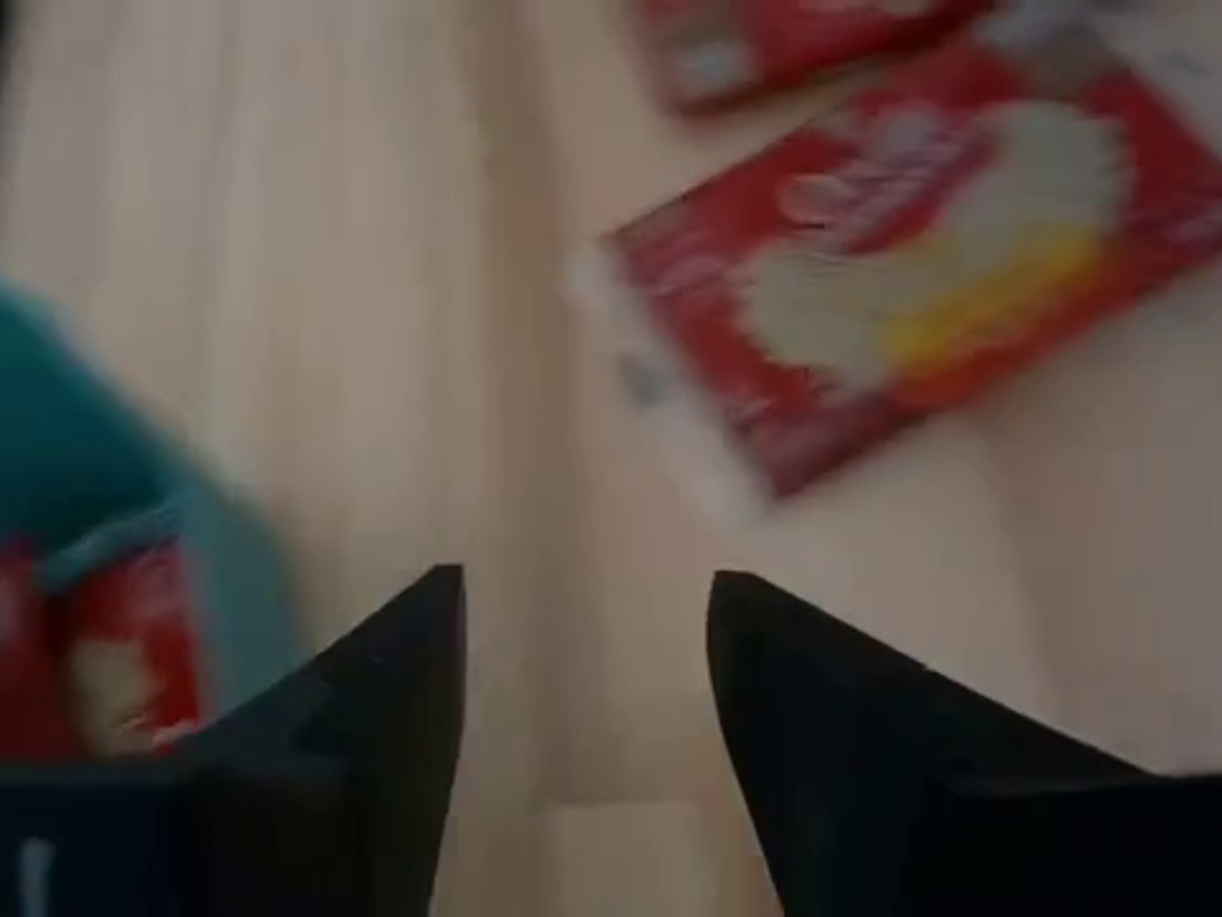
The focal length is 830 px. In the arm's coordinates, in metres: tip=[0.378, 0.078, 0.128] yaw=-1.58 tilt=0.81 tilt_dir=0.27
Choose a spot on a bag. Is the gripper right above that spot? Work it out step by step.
Bag: at (927, 255)
Where the gripper would land: (700, 723)
Offset right in the image ≈ 0.079 m
Offset up in the image ≈ 0.127 m
Image right, in the arm's axes = (cos(yaw), sin(yaw)) = (cos(-1.58), sin(-1.58)) = (-0.009, -1.000)
Image up, in the arm's axes = (-sin(yaw), cos(yaw)) = (1.000, -0.009)
Move = offset right * image right + offset up * image up = 0.079 * (-0.009, -1.000) + 0.127 * (1.000, -0.009) = (0.126, -0.080) m
New position = tip + move = (0.378, 0.078) + (0.126, -0.080) = (0.504, -0.002) m
Distance to move = sqrt(0.126^2 + (-0.080)^2) = 0.149 m
Lined up (within 0.02 m)? 0.149 >= 0.02, so no
